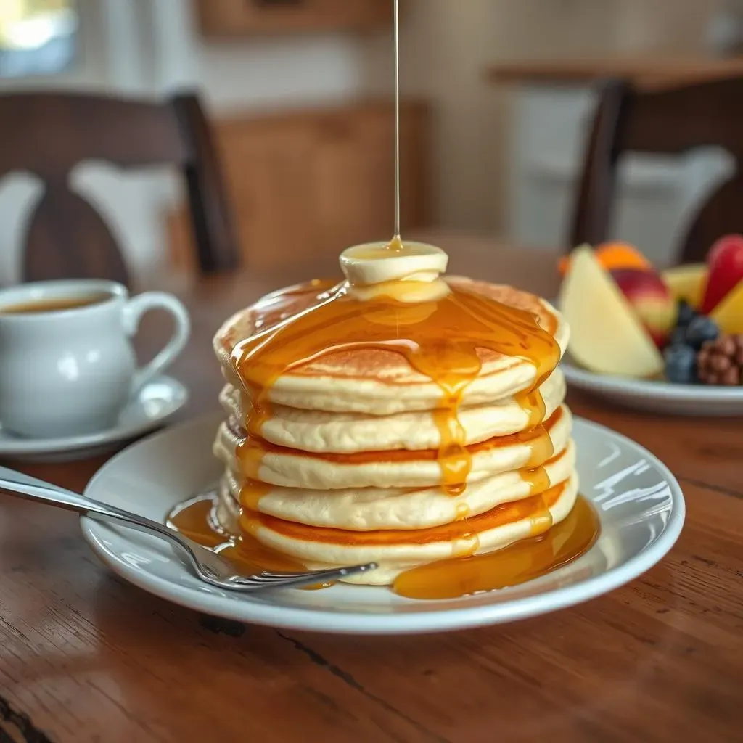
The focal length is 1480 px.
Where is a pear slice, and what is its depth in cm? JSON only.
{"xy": [604, 321], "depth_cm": 72.8}
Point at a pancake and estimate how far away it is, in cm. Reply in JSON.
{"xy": [392, 500], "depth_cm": 51.2}
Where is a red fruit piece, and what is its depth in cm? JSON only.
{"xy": [649, 301], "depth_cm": 76.3}
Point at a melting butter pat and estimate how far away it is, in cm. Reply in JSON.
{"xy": [396, 271], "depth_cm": 54.5}
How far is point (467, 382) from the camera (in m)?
0.506
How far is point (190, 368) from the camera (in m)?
0.783
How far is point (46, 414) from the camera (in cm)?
66.1
